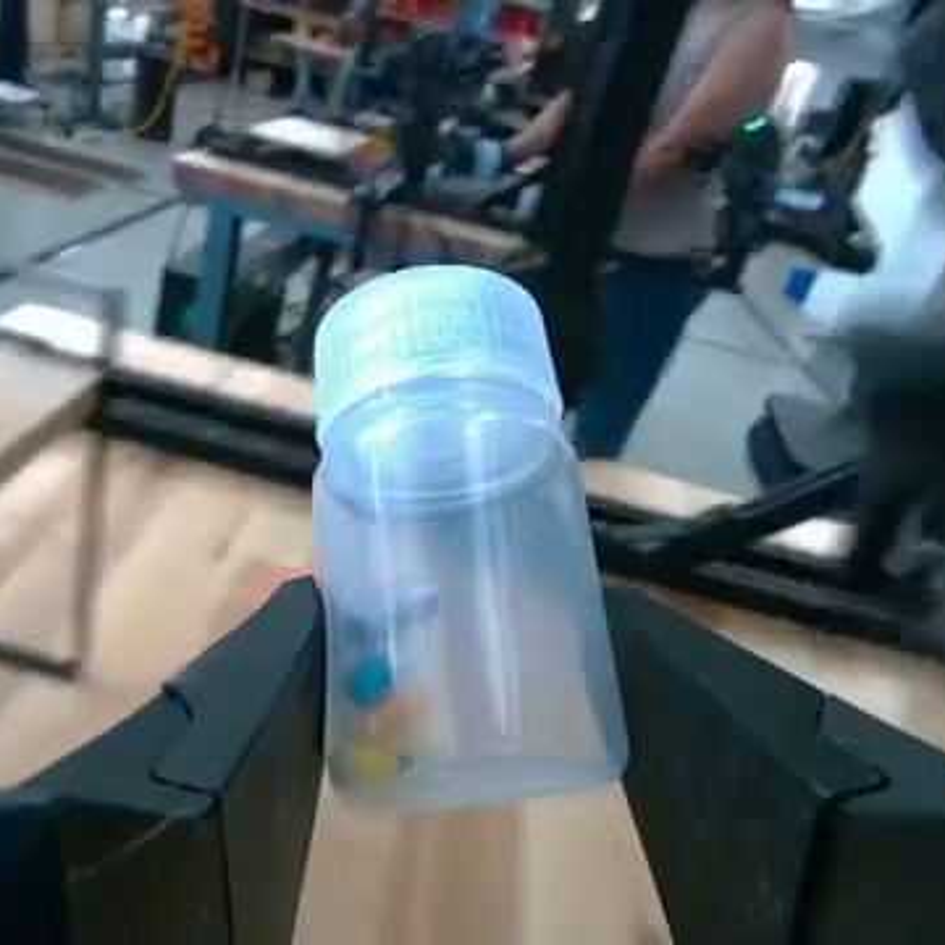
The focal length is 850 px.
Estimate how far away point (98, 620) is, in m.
0.412
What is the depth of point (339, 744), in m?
0.096
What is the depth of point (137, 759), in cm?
6.2
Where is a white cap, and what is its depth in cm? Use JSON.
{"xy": [439, 318], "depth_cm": 11.5}
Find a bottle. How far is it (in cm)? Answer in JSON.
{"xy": [476, 710], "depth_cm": 9.3}
